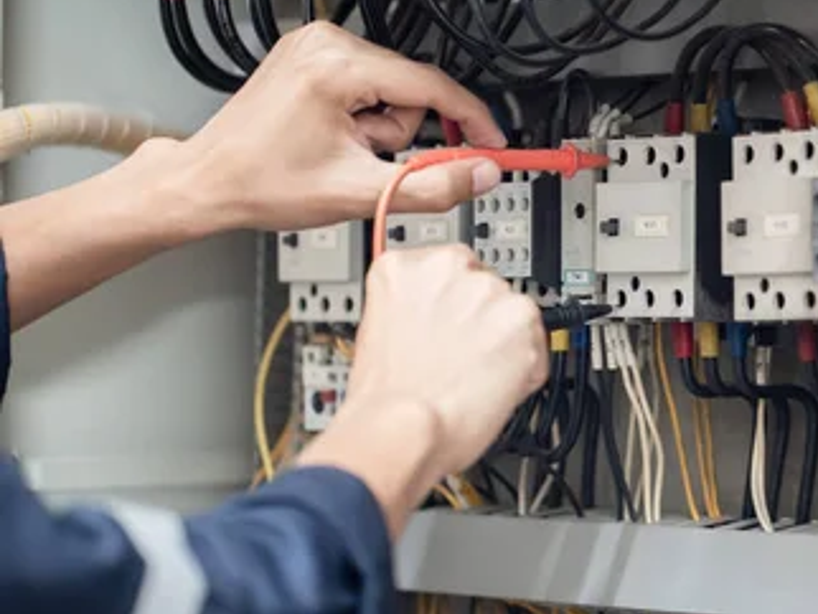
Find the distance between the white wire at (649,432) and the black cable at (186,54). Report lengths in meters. 0.33 m
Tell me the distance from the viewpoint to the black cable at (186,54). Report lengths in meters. 1.46 m
